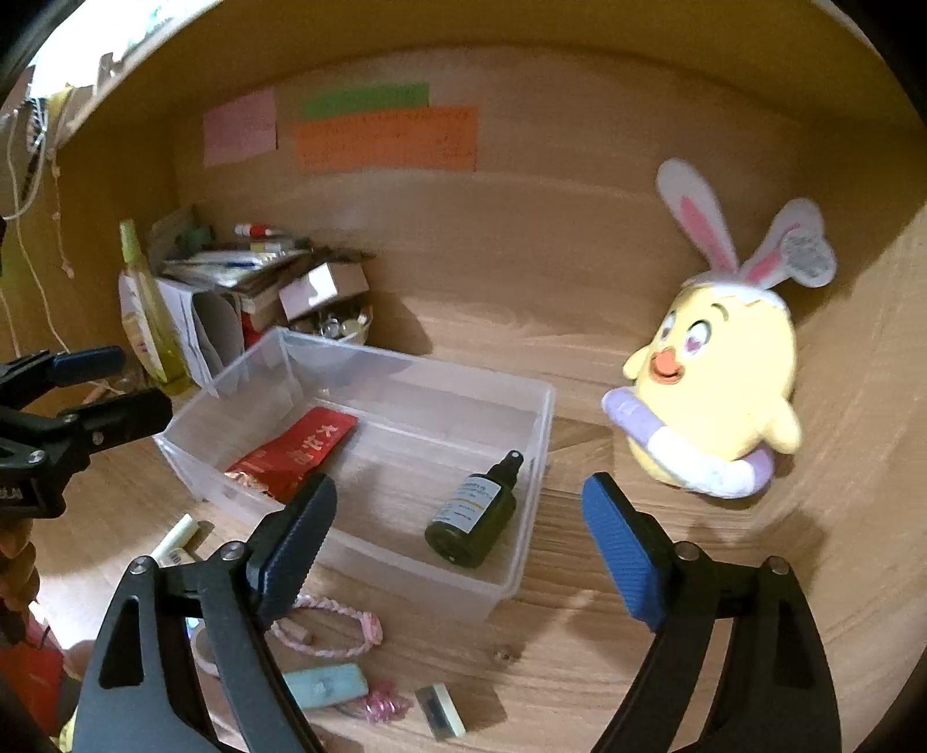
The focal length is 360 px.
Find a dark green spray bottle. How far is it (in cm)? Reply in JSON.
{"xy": [464, 529], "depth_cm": 20.0}
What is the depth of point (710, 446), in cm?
19.9
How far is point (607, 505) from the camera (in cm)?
9.2
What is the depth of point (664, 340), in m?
0.253
